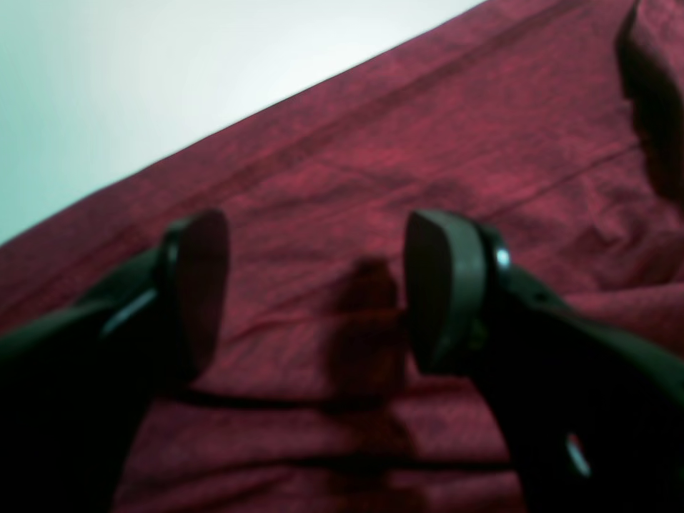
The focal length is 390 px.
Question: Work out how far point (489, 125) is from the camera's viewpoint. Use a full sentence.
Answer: The camera is separated from point (489, 125) by 16.1 centimetres.

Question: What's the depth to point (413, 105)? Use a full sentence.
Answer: From where the picture was taken, point (413, 105) is about 15.7 centimetres away.

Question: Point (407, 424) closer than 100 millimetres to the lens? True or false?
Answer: False

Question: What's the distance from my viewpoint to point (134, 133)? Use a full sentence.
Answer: The distance between the lens and point (134, 133) is 12.7 centimetres.

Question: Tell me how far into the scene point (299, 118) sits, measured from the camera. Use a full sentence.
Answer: Point (299, 118) lies at roughly 14.2 centimetres from the camera.

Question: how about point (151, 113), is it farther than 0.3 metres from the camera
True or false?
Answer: False

